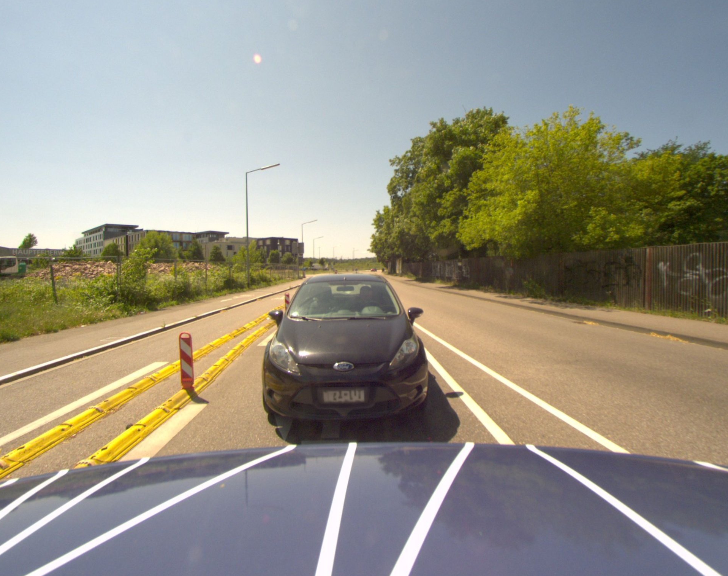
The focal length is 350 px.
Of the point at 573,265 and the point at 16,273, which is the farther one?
the point at 16,273

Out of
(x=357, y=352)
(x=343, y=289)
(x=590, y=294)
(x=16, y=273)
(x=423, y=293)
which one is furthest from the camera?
(x=16, y=273)

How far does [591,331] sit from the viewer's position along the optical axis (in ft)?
31.7

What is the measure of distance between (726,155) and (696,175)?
4.12 meters

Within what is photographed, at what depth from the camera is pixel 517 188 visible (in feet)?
48.4

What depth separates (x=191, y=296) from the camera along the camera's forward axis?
53.7ft

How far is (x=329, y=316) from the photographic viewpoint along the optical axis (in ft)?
17.4

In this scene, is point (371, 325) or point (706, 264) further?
point (706, 264)

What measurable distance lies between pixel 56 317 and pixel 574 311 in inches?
653

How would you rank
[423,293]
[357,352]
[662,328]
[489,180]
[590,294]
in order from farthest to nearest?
1. [423,293]
2. [489,180]
3. [590,294]
4. [662,328]
5. [357,352]

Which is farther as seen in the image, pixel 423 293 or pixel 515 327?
pixel 423 293

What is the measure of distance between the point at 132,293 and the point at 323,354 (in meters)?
12.1

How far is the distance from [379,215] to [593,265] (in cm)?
5152

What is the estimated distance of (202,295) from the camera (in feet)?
57.8

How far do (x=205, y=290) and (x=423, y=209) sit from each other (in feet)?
50.9

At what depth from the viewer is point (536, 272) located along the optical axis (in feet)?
55.5

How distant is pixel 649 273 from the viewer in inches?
440

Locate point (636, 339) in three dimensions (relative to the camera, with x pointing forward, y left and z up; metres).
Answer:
(8.55, -6.48, -1.22)

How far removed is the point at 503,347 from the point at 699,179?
193ft

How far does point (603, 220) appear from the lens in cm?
1249

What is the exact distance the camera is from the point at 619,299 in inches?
484

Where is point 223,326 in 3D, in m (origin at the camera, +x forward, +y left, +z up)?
(10.37, 4.26, -1.13)

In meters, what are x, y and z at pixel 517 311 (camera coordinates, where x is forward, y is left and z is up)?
(13.63, -5.88, -0.87)
